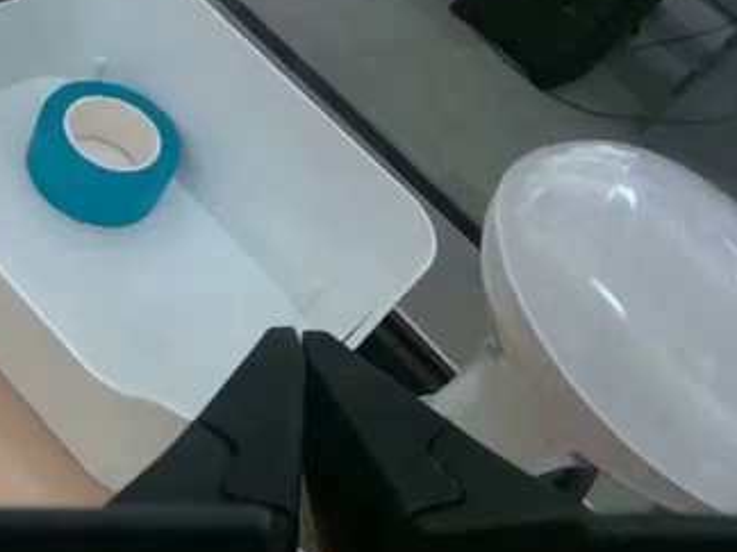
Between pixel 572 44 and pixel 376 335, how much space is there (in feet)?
7.908

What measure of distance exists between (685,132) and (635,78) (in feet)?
0.925

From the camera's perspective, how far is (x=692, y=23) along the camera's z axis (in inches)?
126.68

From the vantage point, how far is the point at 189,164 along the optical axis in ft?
1.071

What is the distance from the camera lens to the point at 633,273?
165 millimetres

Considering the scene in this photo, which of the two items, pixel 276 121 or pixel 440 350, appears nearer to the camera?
pixel 276 121

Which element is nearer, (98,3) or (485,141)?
(98,3)

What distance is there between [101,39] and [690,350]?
0.267 m

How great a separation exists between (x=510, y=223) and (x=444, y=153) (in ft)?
6.481

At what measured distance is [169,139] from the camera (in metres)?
0.310

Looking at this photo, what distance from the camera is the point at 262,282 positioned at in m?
0.329

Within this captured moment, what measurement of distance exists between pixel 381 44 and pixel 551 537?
2349 millimetres

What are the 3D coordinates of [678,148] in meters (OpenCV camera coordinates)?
(1.125, -0.480, 2.967)

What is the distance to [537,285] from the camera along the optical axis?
0.518 feet

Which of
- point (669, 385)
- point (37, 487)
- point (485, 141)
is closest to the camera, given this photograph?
point (669, 385)

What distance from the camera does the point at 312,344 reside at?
3.94 inches

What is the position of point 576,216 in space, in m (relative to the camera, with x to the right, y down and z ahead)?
(0.044, -0.013, 0.171)

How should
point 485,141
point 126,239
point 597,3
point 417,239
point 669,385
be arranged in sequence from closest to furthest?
point 669,385
point 417,239
point 126,239
point 485,141
point 597,3

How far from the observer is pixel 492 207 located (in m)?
0.170

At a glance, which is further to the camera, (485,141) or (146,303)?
(485,141)

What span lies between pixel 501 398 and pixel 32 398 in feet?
0.494

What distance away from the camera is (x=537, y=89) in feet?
8.659

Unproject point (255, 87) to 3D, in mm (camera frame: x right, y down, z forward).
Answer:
(-45, -76, 292)
